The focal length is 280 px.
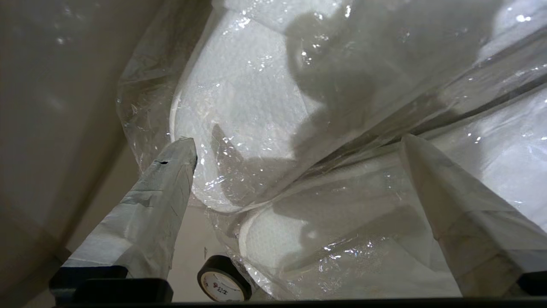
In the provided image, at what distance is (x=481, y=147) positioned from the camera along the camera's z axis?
146 millimetres

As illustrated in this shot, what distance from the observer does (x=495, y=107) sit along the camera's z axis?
5.42 inches

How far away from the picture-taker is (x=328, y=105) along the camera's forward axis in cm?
14.2

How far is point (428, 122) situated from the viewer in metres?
0.146

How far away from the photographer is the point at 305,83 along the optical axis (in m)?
0.142

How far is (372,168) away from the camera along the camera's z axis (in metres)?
0.172
